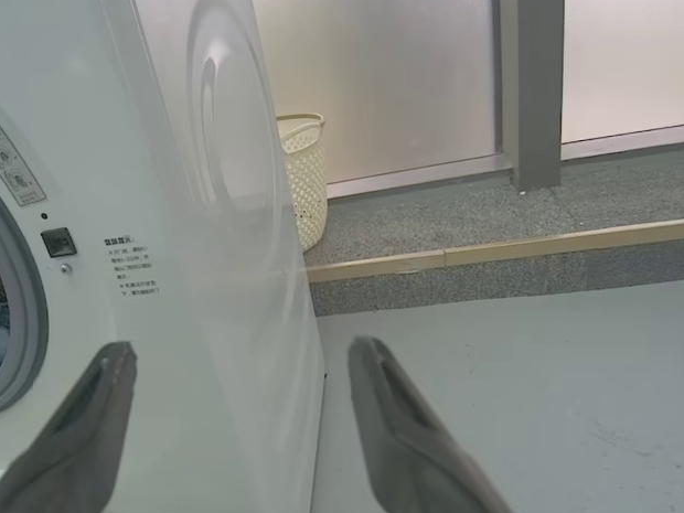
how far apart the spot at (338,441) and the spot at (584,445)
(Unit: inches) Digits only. 13.0
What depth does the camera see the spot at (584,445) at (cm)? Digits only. 77.9
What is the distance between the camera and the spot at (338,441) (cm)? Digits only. 82.3
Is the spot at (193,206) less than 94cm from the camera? yes
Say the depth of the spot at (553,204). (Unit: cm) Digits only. 118.4
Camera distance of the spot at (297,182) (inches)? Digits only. 41.5
